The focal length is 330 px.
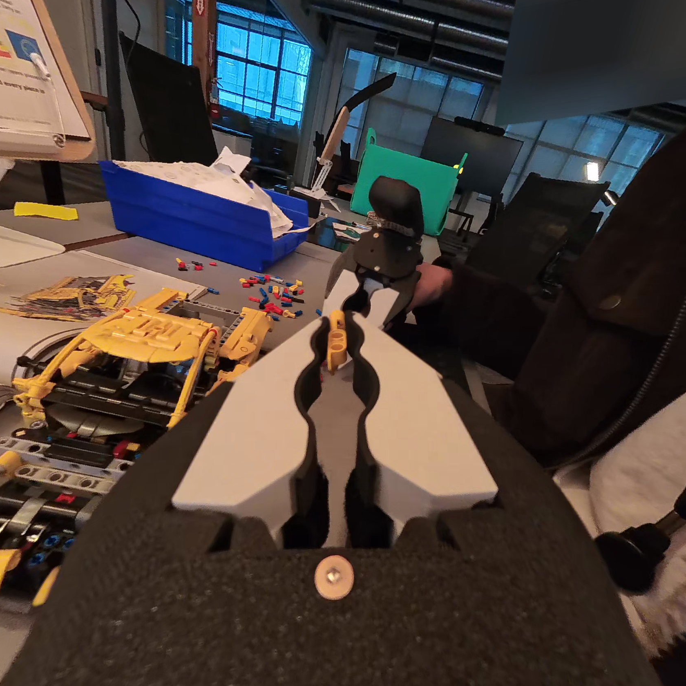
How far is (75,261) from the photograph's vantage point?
42.6 cm

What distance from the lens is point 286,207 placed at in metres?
0.684

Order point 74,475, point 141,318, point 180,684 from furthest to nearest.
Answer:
point 141,318, point 74,475, point 180,684

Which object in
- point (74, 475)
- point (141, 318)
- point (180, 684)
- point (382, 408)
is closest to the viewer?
point (180, 684)

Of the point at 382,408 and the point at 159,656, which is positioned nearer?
the point at 159,656

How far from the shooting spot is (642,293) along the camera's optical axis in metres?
0.255

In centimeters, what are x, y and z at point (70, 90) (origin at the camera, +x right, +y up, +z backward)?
(-32.8, 30.4, -40.4)

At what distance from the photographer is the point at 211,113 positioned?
405.5cm

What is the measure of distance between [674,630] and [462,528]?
0.688 ft

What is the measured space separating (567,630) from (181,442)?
0.076 metres

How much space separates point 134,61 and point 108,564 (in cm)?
151.7

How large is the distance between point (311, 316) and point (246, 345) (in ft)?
0.625

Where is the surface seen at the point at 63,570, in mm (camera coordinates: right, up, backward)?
(-45, -37, -53)

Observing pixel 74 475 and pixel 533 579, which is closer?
pixel 533 579

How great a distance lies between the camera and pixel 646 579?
0.643 ft

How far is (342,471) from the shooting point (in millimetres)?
247

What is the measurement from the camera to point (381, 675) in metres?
0.040

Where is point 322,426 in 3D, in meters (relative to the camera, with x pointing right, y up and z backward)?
(-0.017, -0.073, -0.282)

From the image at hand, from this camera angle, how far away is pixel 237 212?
1.644ft

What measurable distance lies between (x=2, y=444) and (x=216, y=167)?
649 mm

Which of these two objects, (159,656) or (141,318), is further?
(141,318)

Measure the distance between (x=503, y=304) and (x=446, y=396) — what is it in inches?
15.77

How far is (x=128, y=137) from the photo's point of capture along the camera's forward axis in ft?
13.648
